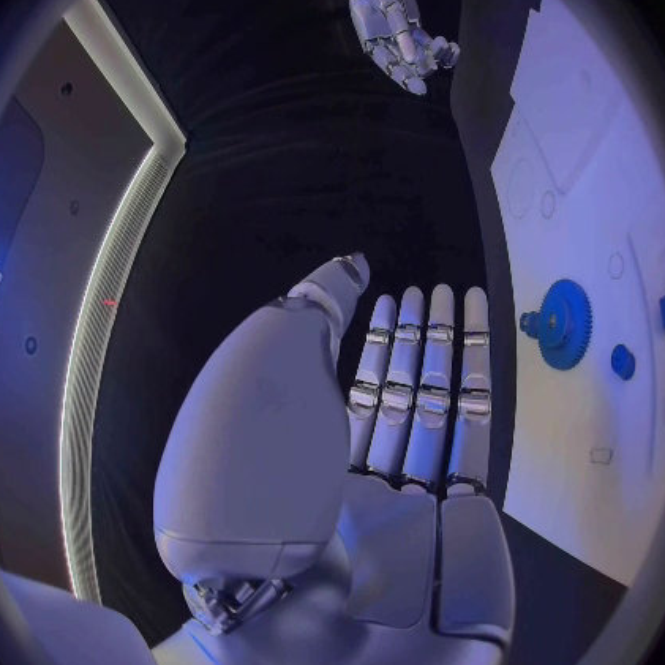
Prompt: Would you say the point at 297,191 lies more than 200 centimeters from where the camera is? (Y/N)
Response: N

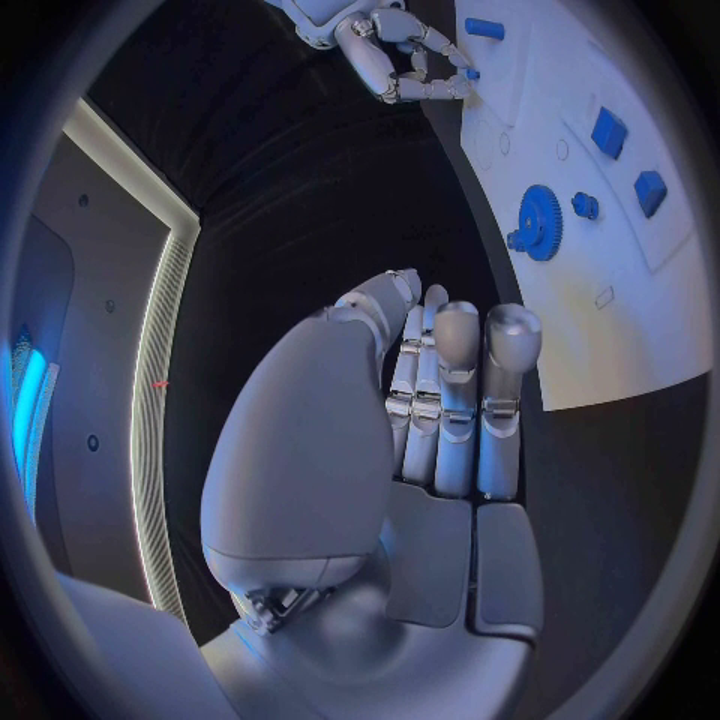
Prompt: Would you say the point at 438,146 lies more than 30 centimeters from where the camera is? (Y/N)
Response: Y

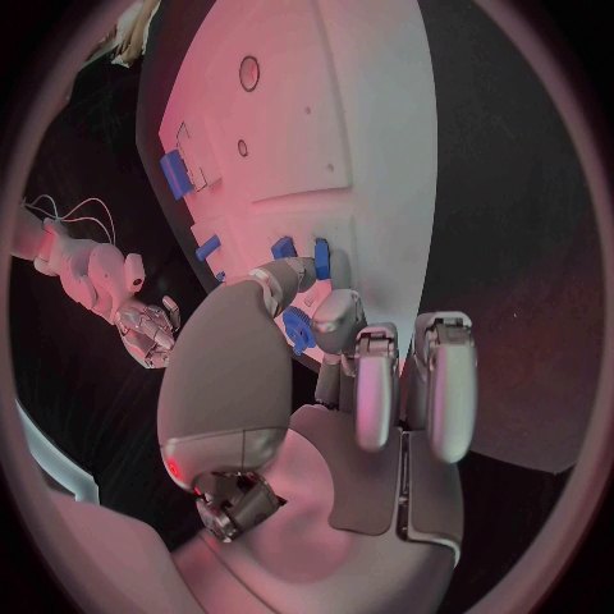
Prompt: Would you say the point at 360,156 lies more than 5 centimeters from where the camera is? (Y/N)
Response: Y

